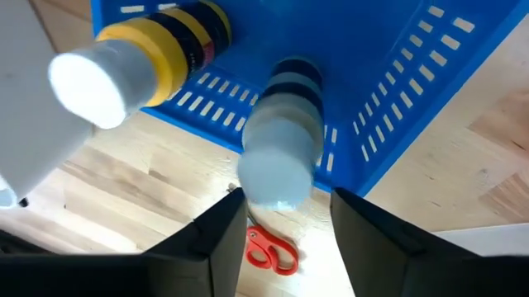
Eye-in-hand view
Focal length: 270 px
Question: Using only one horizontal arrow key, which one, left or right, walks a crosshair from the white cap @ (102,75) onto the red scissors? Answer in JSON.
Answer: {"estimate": "right"}

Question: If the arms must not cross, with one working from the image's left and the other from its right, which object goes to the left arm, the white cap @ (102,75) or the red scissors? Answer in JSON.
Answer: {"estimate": "the white cap"}

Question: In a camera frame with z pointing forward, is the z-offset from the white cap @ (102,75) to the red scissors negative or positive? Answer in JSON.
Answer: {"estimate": "positive"}

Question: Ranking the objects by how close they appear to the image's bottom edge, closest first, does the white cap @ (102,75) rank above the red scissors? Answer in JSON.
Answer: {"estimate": "no"}

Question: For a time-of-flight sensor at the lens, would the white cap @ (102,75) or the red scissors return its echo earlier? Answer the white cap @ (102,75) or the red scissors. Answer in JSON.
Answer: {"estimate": "the white cap"}

